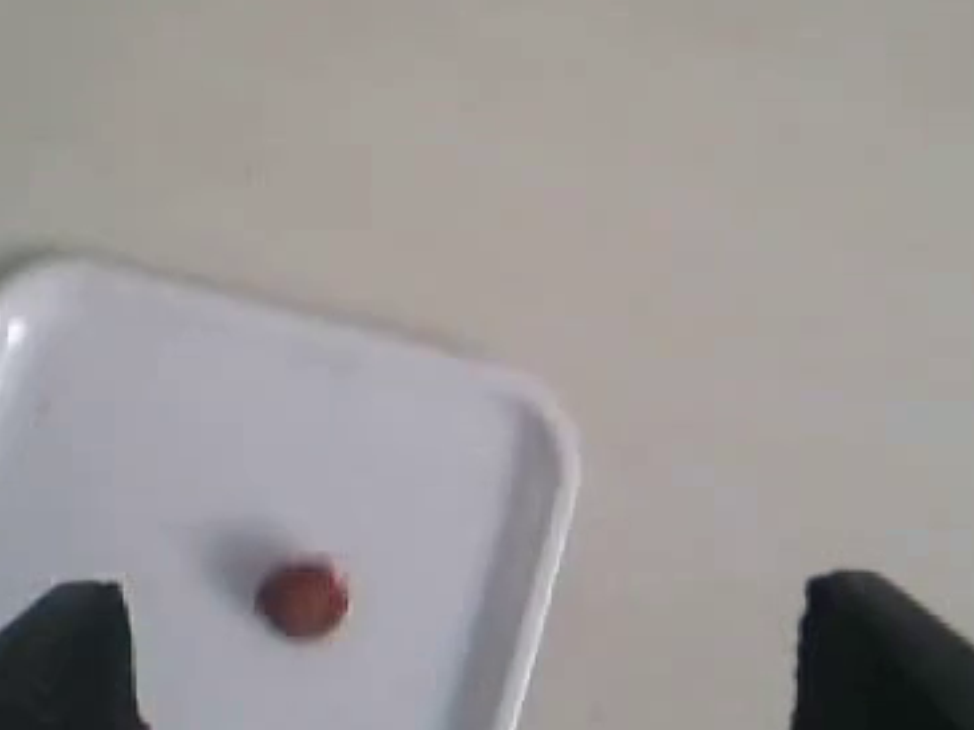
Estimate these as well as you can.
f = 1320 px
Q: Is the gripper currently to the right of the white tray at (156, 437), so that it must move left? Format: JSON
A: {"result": true}
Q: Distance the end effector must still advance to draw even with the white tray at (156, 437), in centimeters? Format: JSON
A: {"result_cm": 26.8}
